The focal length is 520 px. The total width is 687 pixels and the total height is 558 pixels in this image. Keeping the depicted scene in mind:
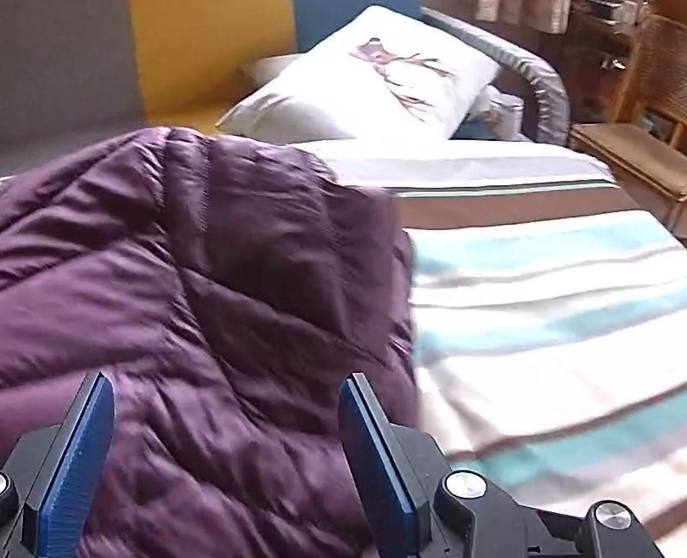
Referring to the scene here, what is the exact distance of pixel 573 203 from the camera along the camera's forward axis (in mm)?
506

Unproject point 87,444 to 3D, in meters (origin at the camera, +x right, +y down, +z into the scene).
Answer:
(-0.048, 0.033, 0.089)

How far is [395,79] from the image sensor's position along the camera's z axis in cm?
84.6

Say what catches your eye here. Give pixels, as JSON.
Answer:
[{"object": "wicker chair", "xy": [677, 105]}]

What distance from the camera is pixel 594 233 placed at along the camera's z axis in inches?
18.38

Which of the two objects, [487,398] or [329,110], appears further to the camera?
[329,110]

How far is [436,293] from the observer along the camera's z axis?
0.377 meters

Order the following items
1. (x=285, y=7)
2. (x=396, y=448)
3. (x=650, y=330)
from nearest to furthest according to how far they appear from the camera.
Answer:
(x=396, y=448)
(x=650, y=330)
(x=285, y=7)

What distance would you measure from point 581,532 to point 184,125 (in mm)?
1044

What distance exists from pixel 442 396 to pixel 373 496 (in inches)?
8.35

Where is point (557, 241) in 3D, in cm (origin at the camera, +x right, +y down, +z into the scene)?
(19.6, -3.1, 44.8)

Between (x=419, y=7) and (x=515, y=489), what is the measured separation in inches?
50.28

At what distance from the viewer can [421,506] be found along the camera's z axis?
0.077 metres

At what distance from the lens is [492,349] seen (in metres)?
0.332

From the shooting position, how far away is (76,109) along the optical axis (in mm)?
995

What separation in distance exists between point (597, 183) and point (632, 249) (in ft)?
0.420

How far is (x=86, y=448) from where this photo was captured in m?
0.088

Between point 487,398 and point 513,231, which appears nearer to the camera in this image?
point 487,398
